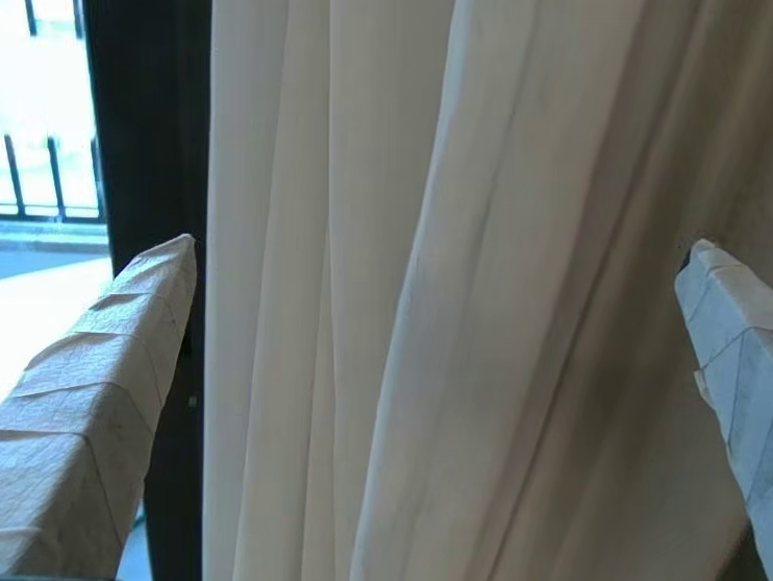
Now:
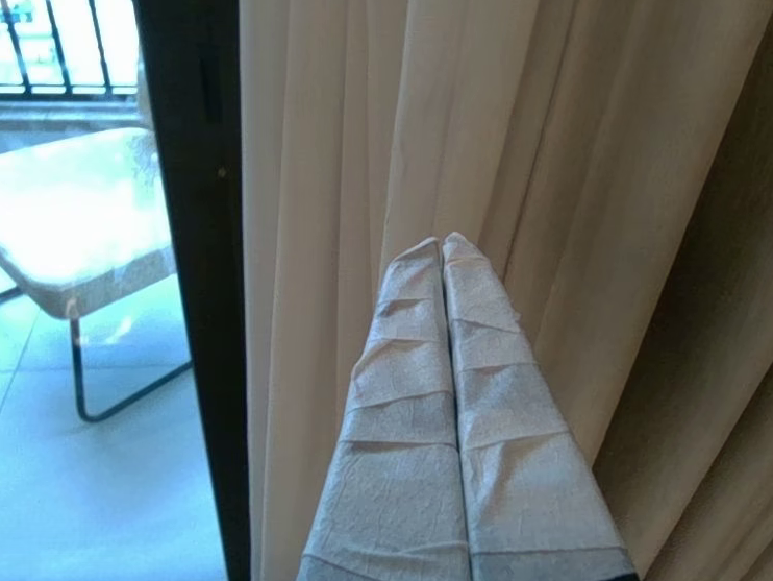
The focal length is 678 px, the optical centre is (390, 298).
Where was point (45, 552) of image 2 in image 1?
out of view
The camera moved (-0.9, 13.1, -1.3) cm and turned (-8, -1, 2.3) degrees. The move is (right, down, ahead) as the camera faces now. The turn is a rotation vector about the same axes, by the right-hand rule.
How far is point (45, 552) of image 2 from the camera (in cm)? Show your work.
Same point in image 1: out of view, so can't triangulate
Estimated depth ≈ 130.0 cm
